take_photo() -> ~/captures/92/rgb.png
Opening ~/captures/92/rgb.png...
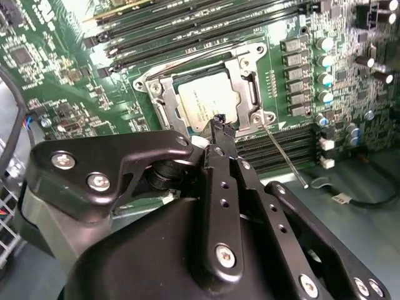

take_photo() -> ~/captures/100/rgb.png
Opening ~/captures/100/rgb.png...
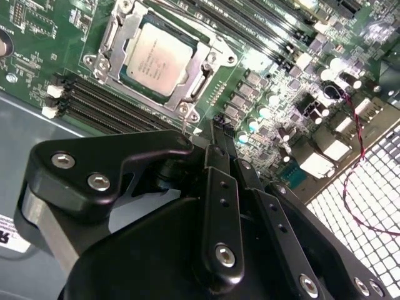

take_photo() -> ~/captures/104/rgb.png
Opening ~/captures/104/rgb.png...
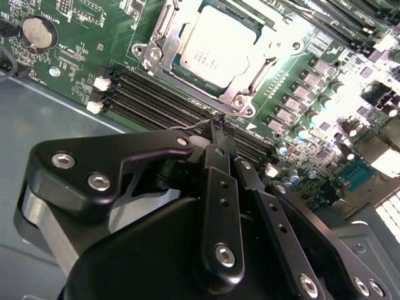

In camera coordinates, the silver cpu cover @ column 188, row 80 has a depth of 18.3 cm.
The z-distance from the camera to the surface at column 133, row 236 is 6.5 cm.
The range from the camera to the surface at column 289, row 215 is 10.6 cm.
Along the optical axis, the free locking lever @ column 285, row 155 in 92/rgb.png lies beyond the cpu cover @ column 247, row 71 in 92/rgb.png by 3.1 cm.
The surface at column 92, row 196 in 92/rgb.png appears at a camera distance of 6.6 cm.
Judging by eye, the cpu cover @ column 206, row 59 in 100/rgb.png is 18.3 cm from the camera.
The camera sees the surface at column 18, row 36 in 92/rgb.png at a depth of 17.2 cm.
